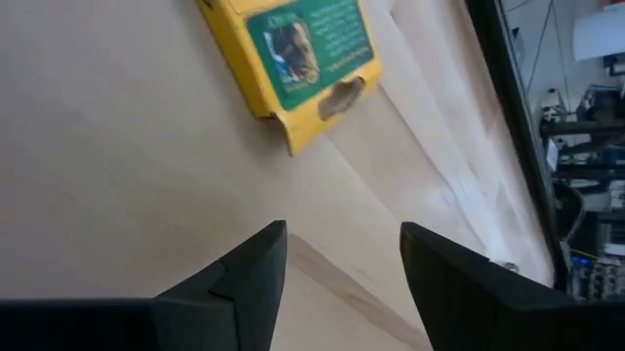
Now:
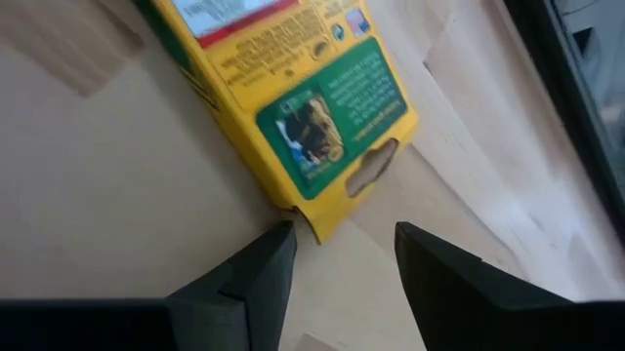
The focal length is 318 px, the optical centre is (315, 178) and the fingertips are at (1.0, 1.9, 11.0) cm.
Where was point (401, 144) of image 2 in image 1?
[367, 85]
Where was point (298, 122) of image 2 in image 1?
[282, 39]
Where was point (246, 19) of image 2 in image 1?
out of view
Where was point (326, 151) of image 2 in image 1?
[304, 72]
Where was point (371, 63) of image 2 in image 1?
[347, 6]
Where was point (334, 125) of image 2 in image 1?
[313, 51]
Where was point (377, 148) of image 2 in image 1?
[347, 82]
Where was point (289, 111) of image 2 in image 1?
[276, 26]
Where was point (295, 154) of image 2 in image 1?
[278, 66]
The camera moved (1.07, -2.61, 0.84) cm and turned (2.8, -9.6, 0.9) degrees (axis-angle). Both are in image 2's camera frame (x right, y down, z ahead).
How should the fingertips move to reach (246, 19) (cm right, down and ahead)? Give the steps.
Match in image 1: out of view, so can't triangulate
Estimated depth ≈ 9.0 cm
Right of the camera = (x − centre x) × depth ÷ focal length = (246 − 315) × 9.0 ÷ 318 = -2.0 cm
Down from the camera = (y − centre y) × depth ÷ focal length = (19 − 178) × 9.0 ÷ 318 = -4.5 cm
From the fingertips = (right, down, depth) − fingertips = (-2.0, -4.5, 9.0) − (1.0, 1.9, 11.0) = (-3.0, -6.4, -2.0) cm
Is that point where the fingertips would close? no
